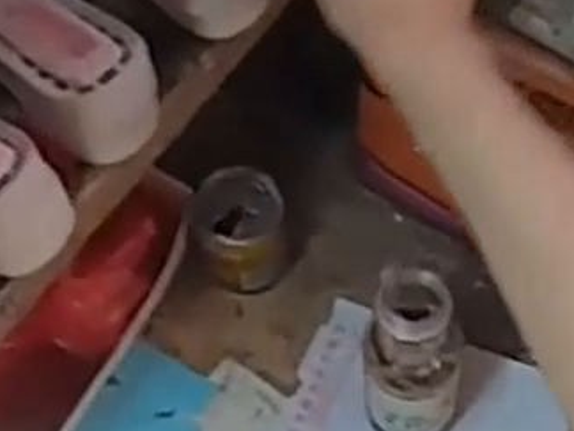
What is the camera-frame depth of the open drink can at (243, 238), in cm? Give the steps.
Opposite edges: (236, 166), (237, 293)
True size parallel to the image plane ≈ 9.0 cm
Size in the image = √((237 - 236)² + (293 - 166)²) = 127 px
Focal length ≈ 1210 px
Distance = focal length × true size / size in the image = 1210 × 9.0 / 127 = 85.7 cm
